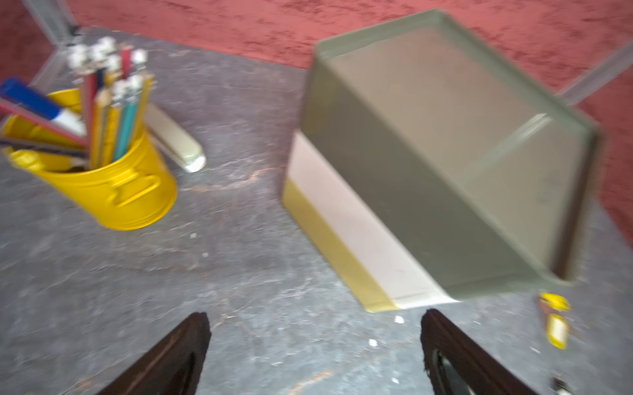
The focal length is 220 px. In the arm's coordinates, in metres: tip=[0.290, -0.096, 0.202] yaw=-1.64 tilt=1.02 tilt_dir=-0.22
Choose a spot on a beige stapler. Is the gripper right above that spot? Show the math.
Beige stapler: pixel (178, 143)
Where the gripper would land: (273, 330)
Gap right in the image ≈ -0.146 m
Gap up in the image ≈ 0.199 m
Image right, in the arm's axes = (cos(yaw), sin(yaw)) = (cos(-1.64), sin(-1.64)) = (-0.069, -0.998)
Image up, in the arm's axes = (-sin(yaw), cos(yaw)) = (0.998, -0.069)
Move = gap right × image right + gap up × image up = -0.146 × (-0.069, -0.998) + 0.199 × (0.998, -0.069) = (0.209, 0.132) m
Goal = tip + move = (0.290, -0.096) + (0.209, 0.132) = (0.499, 0.036) m
Distance to move = √(0.209² + 0.132²) = 0.247 m
Lined up (within 0.02 m)? 0.247 ≥ 0.02, so no
